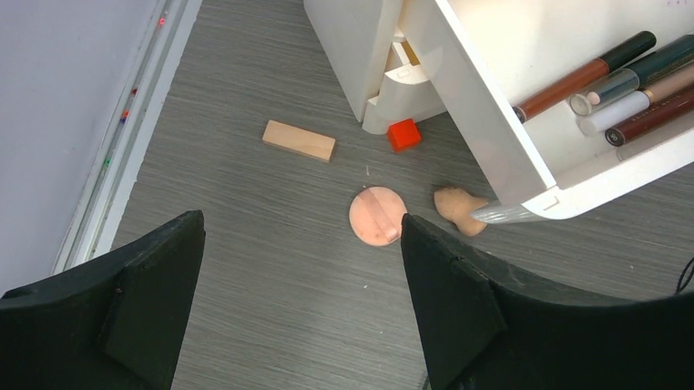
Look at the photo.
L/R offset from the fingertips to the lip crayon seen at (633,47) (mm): right: 215
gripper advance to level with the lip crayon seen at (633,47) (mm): 143
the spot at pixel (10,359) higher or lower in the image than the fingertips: lower
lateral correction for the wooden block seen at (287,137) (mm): left: 19
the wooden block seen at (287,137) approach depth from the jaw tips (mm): 218
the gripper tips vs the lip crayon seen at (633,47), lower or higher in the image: lower
